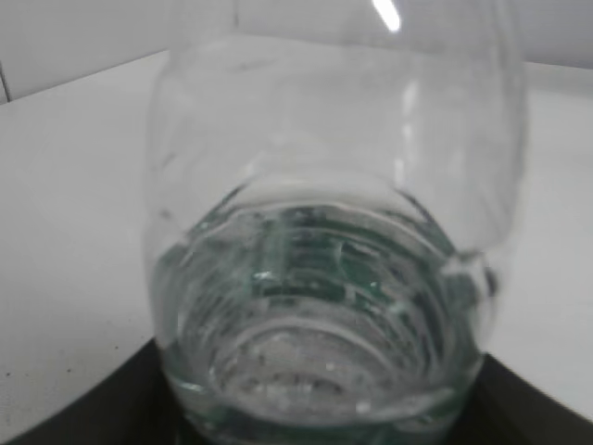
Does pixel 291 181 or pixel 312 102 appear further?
pixel 312 102

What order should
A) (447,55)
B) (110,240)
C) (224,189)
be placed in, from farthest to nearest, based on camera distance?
(447,55), (224,189), (110,240)

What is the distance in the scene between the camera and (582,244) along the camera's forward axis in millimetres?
239

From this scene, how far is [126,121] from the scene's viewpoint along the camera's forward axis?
370mm

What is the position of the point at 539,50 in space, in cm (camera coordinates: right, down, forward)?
(31.0, -19.9, 58.6)

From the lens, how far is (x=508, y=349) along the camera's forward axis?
0.580 feet

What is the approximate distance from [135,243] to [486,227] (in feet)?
0.62

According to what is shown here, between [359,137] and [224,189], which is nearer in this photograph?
[224,189]

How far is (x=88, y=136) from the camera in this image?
0.34m

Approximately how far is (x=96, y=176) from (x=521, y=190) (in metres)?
0.27

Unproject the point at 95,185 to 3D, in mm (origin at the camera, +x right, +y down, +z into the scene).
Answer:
(-122, -13, 279)

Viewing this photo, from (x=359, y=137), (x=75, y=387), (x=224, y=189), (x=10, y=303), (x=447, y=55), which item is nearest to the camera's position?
(x=75, y=387)

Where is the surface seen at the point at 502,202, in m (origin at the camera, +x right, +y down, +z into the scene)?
(0.125, -0.003, 0.278)

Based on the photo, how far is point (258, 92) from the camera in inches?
16.31

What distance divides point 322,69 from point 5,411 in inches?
15.57

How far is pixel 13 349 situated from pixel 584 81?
566mm

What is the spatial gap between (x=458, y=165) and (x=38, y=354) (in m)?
0.27

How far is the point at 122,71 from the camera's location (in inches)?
19.39

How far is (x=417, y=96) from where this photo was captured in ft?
1.40

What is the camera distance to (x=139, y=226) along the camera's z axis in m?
0.24

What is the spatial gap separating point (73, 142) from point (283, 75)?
0.20 metres

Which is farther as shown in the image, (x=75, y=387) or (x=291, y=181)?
(x=291, y=181)

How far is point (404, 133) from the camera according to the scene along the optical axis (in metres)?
0.36
